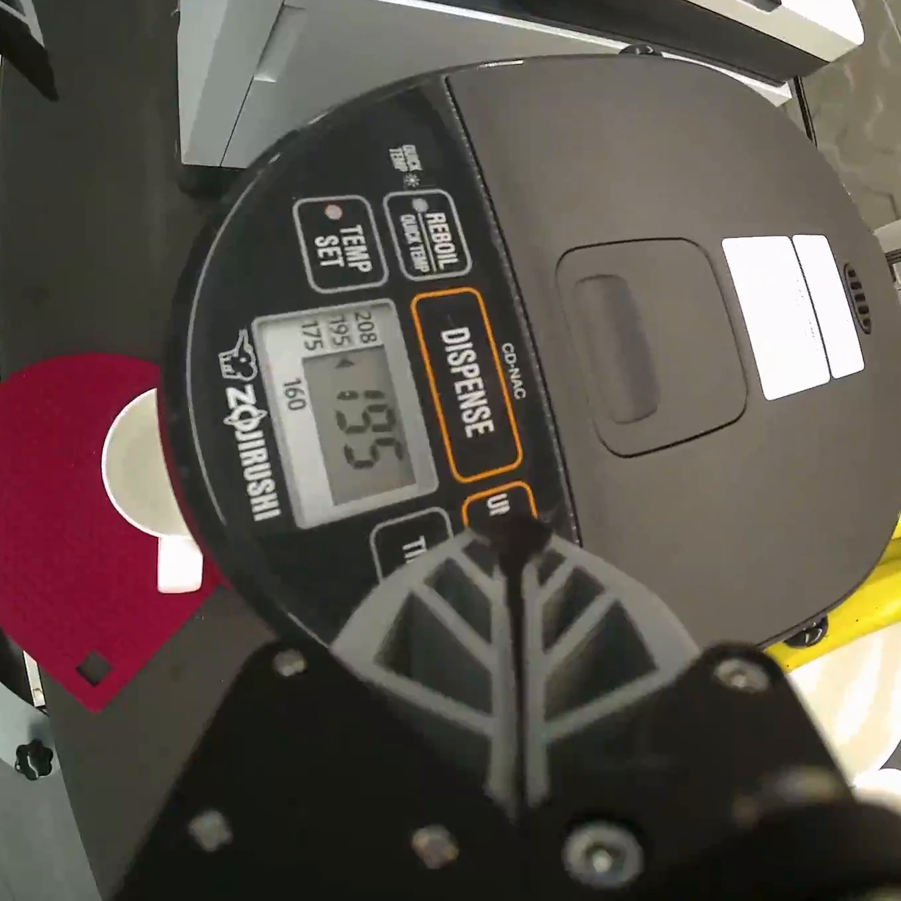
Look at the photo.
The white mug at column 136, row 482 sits 31.5 cm from the camera.
